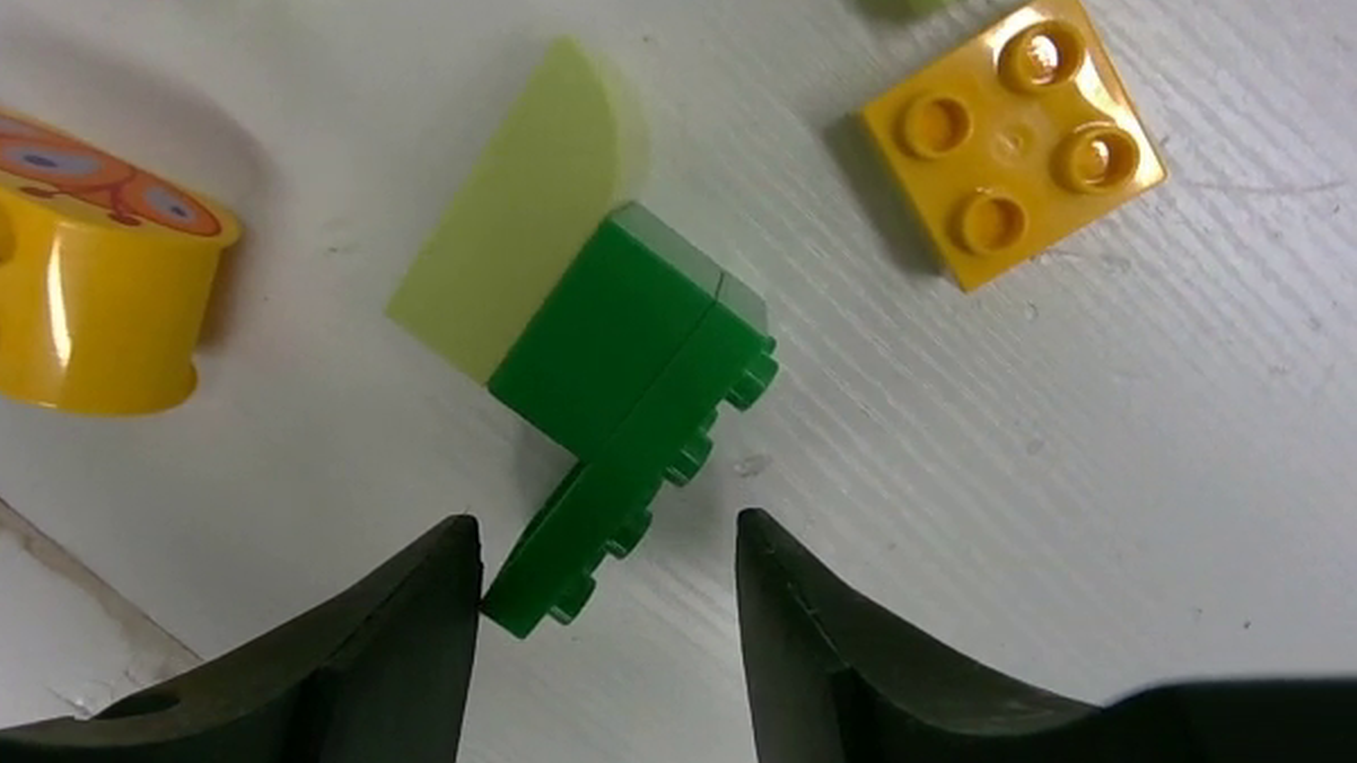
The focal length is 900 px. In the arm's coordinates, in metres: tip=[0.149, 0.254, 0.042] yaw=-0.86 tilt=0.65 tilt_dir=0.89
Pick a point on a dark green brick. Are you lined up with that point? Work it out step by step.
Dark green brick: pixel (631, 398)
Going straight down, the gripper lands at: (607, 530)
Offset right in the picture ~ 0.007 m
Offset up in the picture ~ 0.026 m
Picture right, in the arm's axes = (cos(yaw), sin(yaw)) = (cos(-0.86), sin(-0.86)) = (0.652, -0.758)
Picture up, in the arm's axes = (-sin(yaw), cos(yaw)) = (0.758, 0.652)
Move = offset right * picture right + offset up * picture up = 0.007 * (0.652, -0.758) + 0.026 * (0.758, 0.652) = (0.024, 0.012) m
Goal = tip + move = (0.149, 0.254) + (0.024, 0.012) = (0.173, 0.266) m
Distance to move = sqrt(0.024**2 + 0.012**2) = 0.027 m
Lined up (within 0.02 m)? 0.027 >= 0.02, so no
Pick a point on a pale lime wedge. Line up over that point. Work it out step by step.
Pale lime wedge: pixel (518, 211)
Going straight down, the gripper lands at: (607, 530)
Offset right in the picture ~ -0.010 m
Offset up in the picture ~ 0.052 m
Picture right, in the arm's axes = (cos(yaw), sin(yaw)) = (cos(-0.86), sin(-0.86)) = (0.652, -0.758)
Picture up, in the arm's axes = (-sin(yaw), cos(yaw)) = (0.758, 0.652)
Move = offset right * picture right + offset up * picture up = -0.010 * (0.652, -0.758) + 0.052 * (0.758, 0.652) = (0.033, 0.041) m
Goal = tip + move = (0.149, 0.254) + (0.033, 0.041) = (0.182, 0.295) m
Distance to move = sqrt(0.033**2 + 0.041**2) = 0.053 m
Lined up already (within 0.02 m)? 0.053 >= 0.02, so no
